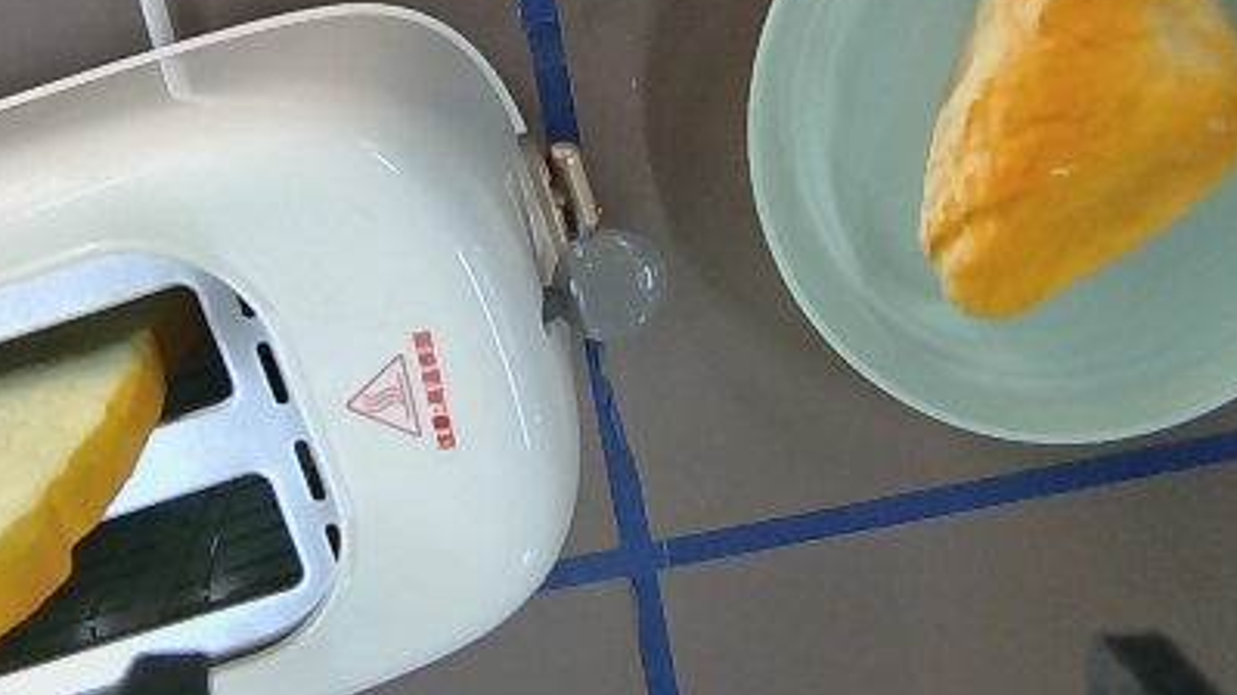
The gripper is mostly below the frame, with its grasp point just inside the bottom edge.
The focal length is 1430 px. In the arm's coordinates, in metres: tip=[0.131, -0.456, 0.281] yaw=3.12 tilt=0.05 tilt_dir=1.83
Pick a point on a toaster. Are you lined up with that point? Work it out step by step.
Toaster: pixel (351, 491)
Spot straight below the gripper: (582, 329)
Gap right in the image: about -0.047 m
Gap up in the image: about -0.025 m
Image right, in the arm's axes = (cos(yaw), sin(yaw)) = (cos(3.12), sin(3.12)) = (-1.000, 0.022)
Image up, in the arm's axes = (-sin(yaw), cos(yaw)) = (-0.022, -1.000)
Move = gap right * image right + gap up * image up = -0.047 * (-1.000, 0.022) + (-0.025) * (-0.022, -1.000) = (0.048, 0.024) m
Goal = tip + move = (0.131, -0.456) + (0.048, 0.024) = (0.179, -0.432) m
Distance to move = sqrt(0.048^2 + 0.024^2) = 0.054 m
Lined up (within 0.02 m)? 0.054 >= 0.02, so no
